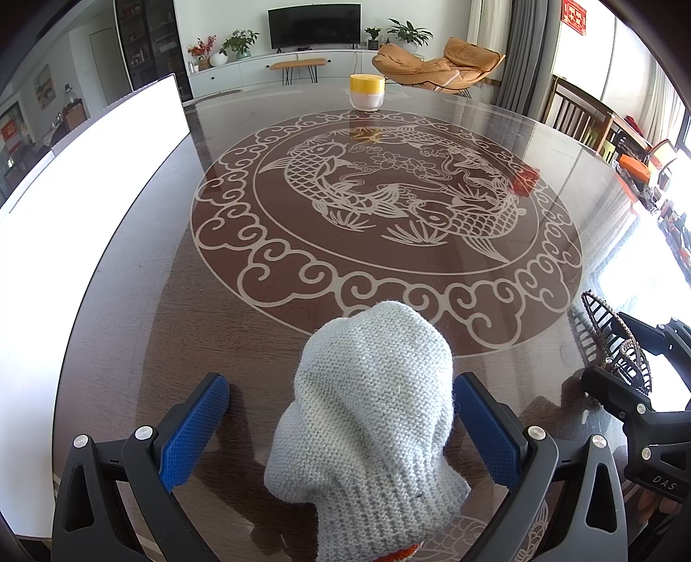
Out of the knit sock at (x=367, y=415) and point (x=557, y=340), which is closer in?
Answer:
The knit sock at (x=367, y=415).
Guess how far point (x=416, y=453) is from the lens.
Answer:
Approx. 70mm.
Estimate the camera's range to point (x=538, y=365).
Answer:
Approx. 114mm.
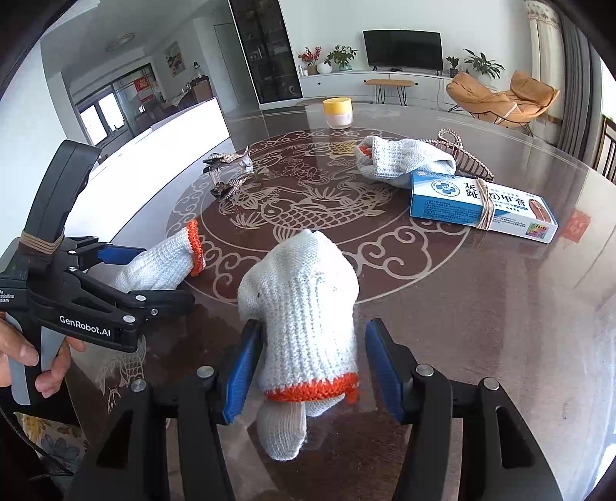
Out of point (x=129, y=133) and point (x=251, y=374), which is closer in?
Answer:
Point (x=251, y=374).
Guess how far the orange cuff at (x=311, y=389) is from the lens.
Answer:
Approx. 78mm.
Estimate the camera's range to point (x=416, y=94).
Answer:
Approx. 1902mm.
